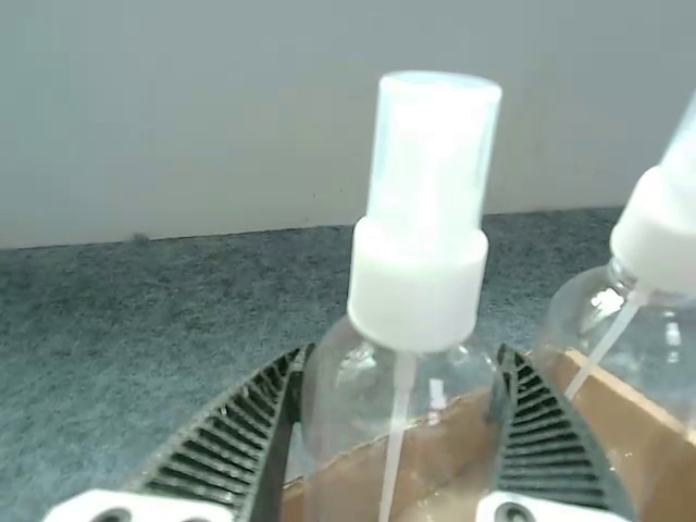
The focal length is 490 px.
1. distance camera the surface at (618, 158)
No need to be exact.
About 341 millimetres
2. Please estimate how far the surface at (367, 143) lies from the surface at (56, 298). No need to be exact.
About 192 millimetres
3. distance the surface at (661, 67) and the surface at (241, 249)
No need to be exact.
About 285 millimetres
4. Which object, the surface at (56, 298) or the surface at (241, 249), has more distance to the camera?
The surface at (241, 249)
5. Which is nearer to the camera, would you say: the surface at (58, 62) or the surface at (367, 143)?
The surface at (58, 62)
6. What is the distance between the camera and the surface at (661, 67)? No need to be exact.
About 307 millimetres
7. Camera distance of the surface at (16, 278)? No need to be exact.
About 267 millimetres
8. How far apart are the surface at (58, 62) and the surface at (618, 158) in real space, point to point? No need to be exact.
About 345 millimetres
